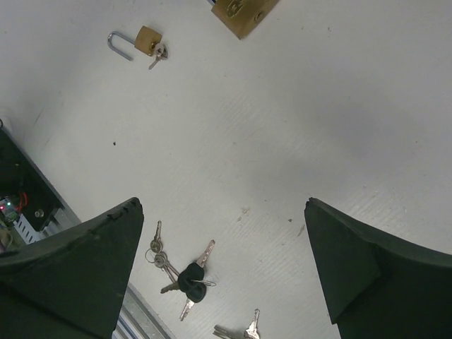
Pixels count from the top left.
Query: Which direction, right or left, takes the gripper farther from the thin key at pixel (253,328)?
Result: left
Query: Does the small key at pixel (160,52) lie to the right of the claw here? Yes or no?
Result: No
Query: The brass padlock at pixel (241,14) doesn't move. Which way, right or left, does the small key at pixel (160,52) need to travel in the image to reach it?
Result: right
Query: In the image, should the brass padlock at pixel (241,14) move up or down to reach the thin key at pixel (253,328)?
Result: down
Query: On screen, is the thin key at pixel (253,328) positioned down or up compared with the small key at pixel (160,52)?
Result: down
